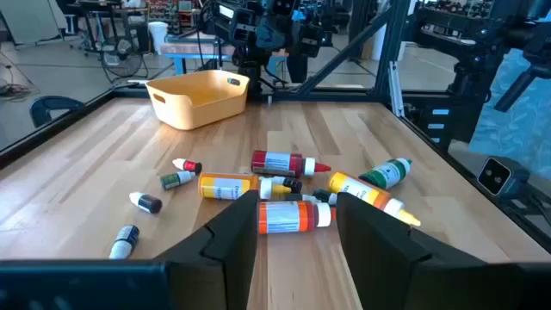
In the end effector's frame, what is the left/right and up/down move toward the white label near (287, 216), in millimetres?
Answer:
right 1 mm; down 112 mm
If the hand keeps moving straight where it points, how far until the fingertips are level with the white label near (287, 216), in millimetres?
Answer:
172 mm
